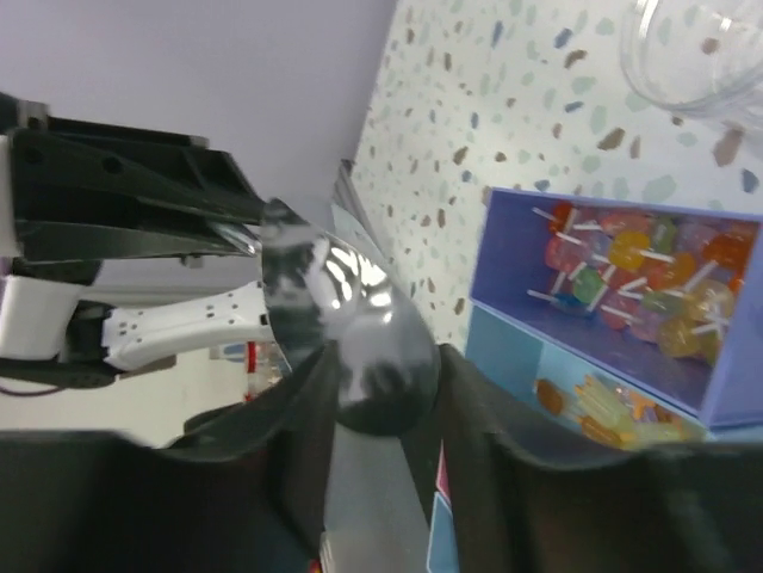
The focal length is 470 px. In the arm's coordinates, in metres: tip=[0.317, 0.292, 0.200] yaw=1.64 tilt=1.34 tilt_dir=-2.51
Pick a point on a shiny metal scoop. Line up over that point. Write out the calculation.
Shiny metal scoop: pixel (327, 293)
Going straight down, the gripper lands at: (715, 345)
Error right in the picture ≈ -0.020 m
Error up in the picture ≈ 0.019 m
Picture right, in the arm's axes = (cos(yaw), sin(yaw)) = (cos(1.64), sin(1.64)) = (-0.069, 0.998)
Picture up, in the arm's axes = (-sin(yaw), cos(yaw)) = (-0.998, -0.069)
Move = error right * picture right + error up * picture up = -0.020 * (-0.069, 0.998) + 0.019 * (-0.998, -0.069) = (-0.018, -0.021) m
Goal = tip + move = (0.317, 0.292) + (-0.018, -0.021) = (0.299, 0.271) m
Length of the move = sqrt((-0.018)^2 + (-0.021)^2) = 0.028 m
Lined up already (within 0.02 m)? 0.028 >= 0.02, so no
